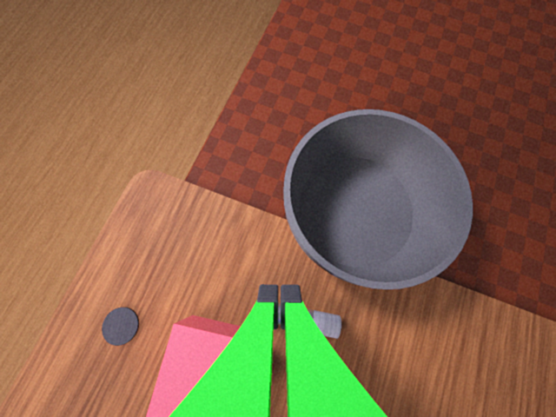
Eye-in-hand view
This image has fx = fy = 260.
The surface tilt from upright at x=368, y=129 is 7 degrees.
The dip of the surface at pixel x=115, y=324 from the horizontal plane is 0 degrees.
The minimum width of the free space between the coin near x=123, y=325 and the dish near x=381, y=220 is 4.8in.
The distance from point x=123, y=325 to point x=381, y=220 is 7.8in.
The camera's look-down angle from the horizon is 75 degrees.
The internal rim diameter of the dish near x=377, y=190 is 4.2in.
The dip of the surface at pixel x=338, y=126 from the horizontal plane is 87 degrees.
